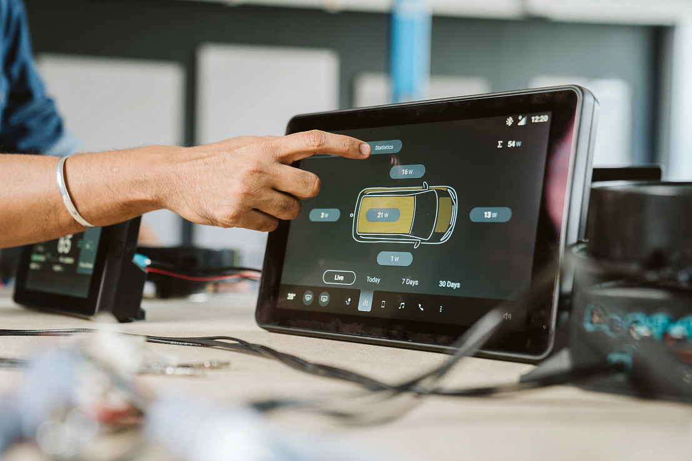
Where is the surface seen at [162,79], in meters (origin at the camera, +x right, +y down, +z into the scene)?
(-1.26, -1.03, 3.48)

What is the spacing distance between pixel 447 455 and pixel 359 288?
0.31 metres

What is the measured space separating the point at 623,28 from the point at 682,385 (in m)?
4.38

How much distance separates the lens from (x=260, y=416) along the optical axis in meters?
0.28

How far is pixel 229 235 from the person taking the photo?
345 centimetres

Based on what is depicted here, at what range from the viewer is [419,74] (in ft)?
8.82

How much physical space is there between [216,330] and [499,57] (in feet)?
12.2

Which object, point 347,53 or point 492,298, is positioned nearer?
point 492,298

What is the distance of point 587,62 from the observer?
3891 millimetres

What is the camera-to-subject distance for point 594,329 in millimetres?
365

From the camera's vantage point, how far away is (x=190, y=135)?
3.49m

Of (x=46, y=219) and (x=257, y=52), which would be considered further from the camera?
(x=257, y=52)

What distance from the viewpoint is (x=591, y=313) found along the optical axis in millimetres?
368

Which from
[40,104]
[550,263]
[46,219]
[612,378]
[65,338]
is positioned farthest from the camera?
[40,104]

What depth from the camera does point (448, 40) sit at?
3785 millimetres

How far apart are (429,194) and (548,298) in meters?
0.16

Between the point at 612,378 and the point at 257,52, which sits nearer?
the point at 612,378

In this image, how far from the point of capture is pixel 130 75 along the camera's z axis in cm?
346

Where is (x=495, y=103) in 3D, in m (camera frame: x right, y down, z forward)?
(0.15, -0.13, 0.51)

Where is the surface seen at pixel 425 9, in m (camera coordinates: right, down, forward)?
(0.46, -1.28, 2.95)

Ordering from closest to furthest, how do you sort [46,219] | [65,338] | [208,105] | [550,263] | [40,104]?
[550,263]
[65,338]
[46,219]
[40,104]
[208,105]

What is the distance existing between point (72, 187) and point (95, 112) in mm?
3222

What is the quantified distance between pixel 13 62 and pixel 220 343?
1.59 metres
